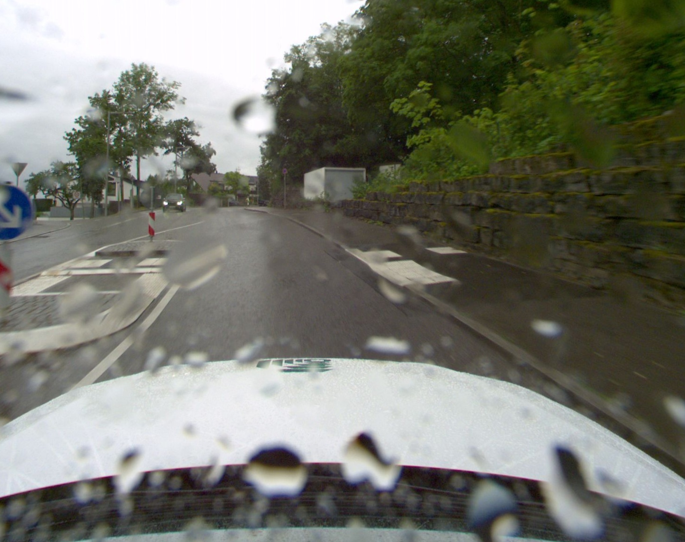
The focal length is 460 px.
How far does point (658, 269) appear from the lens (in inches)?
242

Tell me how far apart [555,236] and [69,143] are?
7.27 meters

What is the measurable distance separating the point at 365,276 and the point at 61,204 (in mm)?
4594

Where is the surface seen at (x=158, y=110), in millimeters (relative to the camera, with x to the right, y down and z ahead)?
(-18302, -15399, 41318)

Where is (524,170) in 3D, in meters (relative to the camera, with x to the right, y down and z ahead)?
(3.44, -1.94, 9.06)

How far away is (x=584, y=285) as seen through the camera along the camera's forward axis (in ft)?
21.7

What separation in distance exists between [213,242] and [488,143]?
750cm

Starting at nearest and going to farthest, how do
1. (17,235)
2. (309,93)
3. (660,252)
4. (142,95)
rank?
(17,235) → (660,252) → (309,93) → (142,95)

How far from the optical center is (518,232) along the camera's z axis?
8690 mm

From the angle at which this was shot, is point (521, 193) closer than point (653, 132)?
No

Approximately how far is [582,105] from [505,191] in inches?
94.3

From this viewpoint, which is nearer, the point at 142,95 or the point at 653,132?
the point at 653,132

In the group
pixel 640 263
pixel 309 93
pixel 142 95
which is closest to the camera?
pixel 640 263

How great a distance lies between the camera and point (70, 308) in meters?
4.74

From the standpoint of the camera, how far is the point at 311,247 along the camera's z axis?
10942 mm

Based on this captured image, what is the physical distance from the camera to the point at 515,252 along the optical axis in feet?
28.8

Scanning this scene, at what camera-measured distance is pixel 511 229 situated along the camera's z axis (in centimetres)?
907

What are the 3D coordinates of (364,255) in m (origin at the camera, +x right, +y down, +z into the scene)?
(0.38, -0.33, 9.35)

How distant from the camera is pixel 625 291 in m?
6.28

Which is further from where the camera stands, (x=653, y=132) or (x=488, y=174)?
(x=488, y=174)

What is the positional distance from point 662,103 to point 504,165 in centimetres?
313

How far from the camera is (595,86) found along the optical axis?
26.6 ft

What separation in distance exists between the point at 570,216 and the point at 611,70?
102 inches
